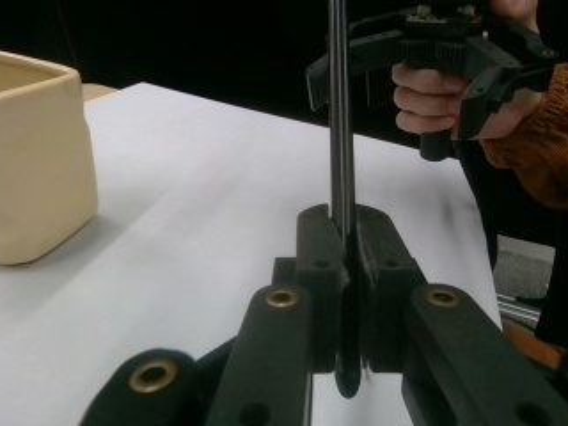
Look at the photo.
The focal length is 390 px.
**How long would a straight line from the surface at (x=94, y=68) to the surface at (x=220, y=160) be?**
100.2 centimetres

**Compared with the surface at (x=220, y=160), is the surface at (x=153, y=194) farther from the camera? Reply YES or NO.**
NO

**Depth of the surface at (x=492, y=98) from the viewer?**
18.4 centimetres

**the camera and the surface at (x=130, y=102) less than 30 centimetres apart? Reply YES or NO.**
NO

**How far into the scene is the surface at (x=323, y=167), counting from the camera?**
43.7 centimetres

